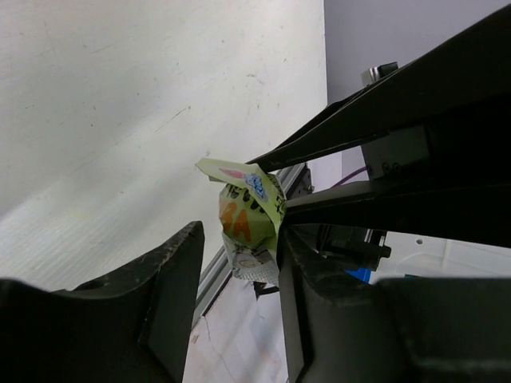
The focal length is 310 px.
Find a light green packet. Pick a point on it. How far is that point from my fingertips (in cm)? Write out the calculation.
Where the fingertips would meet: pixel (238, 229), depth ≈ 14.9 cm
Light green packet: pixel (252, 199), depth ≈ 12.7 cm
Forward = object depth - fingertip depth = 12.7 - 14.9 = -2.2 cm
Right of the fingertips ≈ 0.7 cm
Down from the fingertips ≈ -1.5 cm
Straight-line distance = √(forward² + right² + down²) = √((-2.2)² + 0.7² + (-1.5)²) = 2.8 cm
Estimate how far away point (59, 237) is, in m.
0.184
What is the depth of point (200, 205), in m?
0.296
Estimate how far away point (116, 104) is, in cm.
20.0
